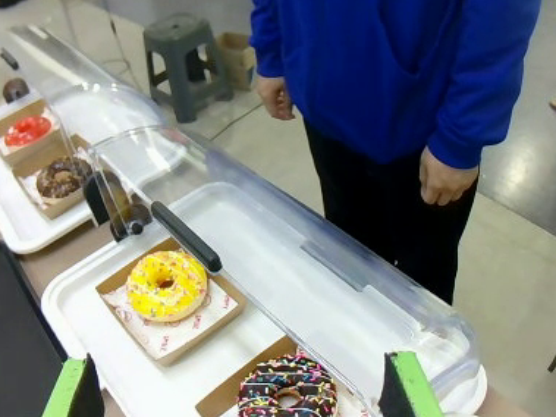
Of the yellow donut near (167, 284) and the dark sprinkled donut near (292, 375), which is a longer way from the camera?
yellow donut

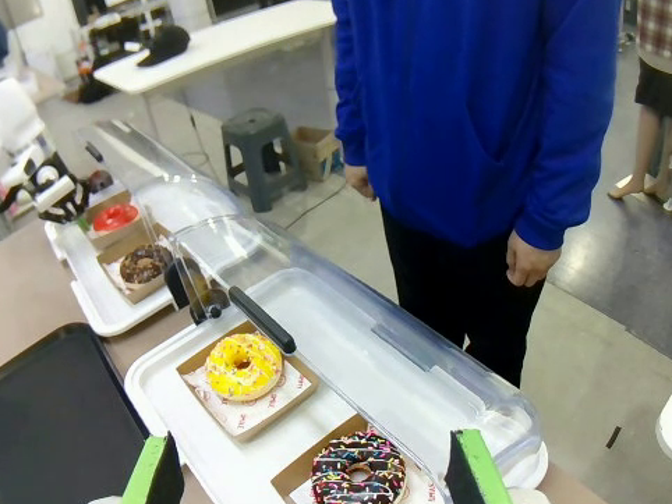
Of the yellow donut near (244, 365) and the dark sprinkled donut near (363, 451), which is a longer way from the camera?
yellow donut

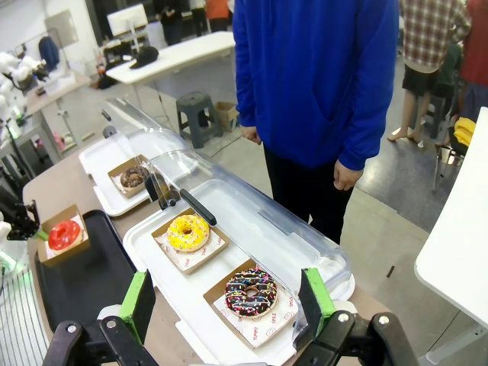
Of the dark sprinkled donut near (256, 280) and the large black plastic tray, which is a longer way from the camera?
large black plastic tray

